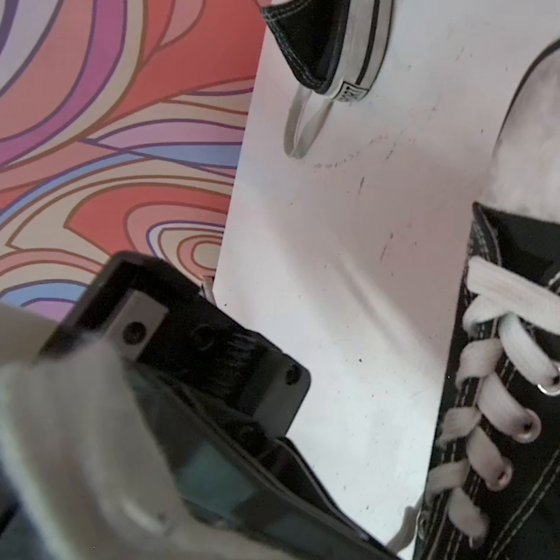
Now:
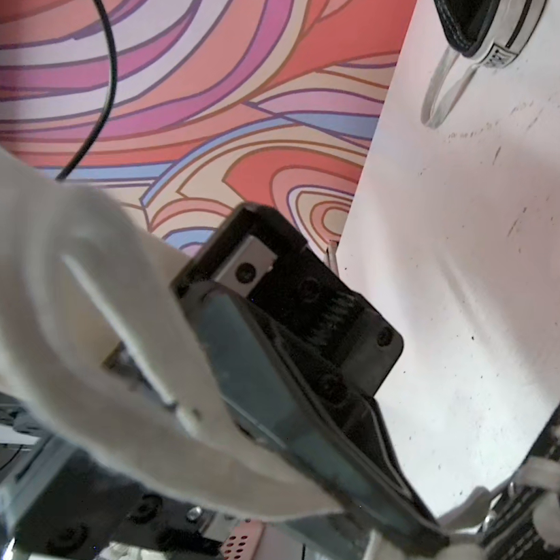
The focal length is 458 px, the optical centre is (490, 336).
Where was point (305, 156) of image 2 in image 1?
[162, 191]
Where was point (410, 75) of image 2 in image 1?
[269, 102]
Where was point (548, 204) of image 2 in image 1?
[411, 230]
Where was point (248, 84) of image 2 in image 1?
[81, 120]
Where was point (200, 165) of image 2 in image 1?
[33, 213]
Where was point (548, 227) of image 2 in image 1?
[414, 251]
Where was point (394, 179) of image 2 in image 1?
[265, 210]
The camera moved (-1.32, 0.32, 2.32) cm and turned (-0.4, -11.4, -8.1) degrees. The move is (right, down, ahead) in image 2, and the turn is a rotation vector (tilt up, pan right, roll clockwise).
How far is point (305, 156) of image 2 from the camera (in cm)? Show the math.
In image 1: (162, 191)
Lens distortion: small, but non-square pixels can throw off triangulation
Estimated depth ≈ 58.0 cm
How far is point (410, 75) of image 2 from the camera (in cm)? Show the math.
In image 1: (269, 102)
Lens distortion: small, but non-square pixels can throw off triangulation
Estimated depth ≈ 47.1 cm
